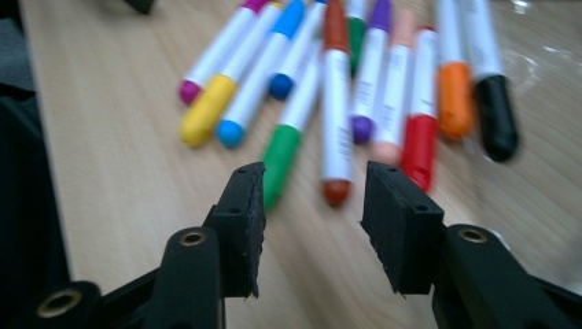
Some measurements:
Depth comparison between the green-capped marker at 279,159 and the spot at 154,110: which is farther? Answer in JSON. Answer: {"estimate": "spot at 154,110"}
Check: the brown-capped marker at 335,103 nearer than 20 cm to camera? Answer in JSON. Answer: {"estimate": true}
depth from camera for the spot at 417,266
I need it in centimeters. A rough figure will do. Answer in JSON. Answer: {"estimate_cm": 7}
depth check: the spot at 243,303 vs the spot at 305,126, which is farther
Answer in JSON. Answer: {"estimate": "spot at 305,126"}
Depth estimate for the spot at 328,196, please. I need it in centimeters. A rough figure will do. Answer in JSON. Answer: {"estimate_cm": 15}
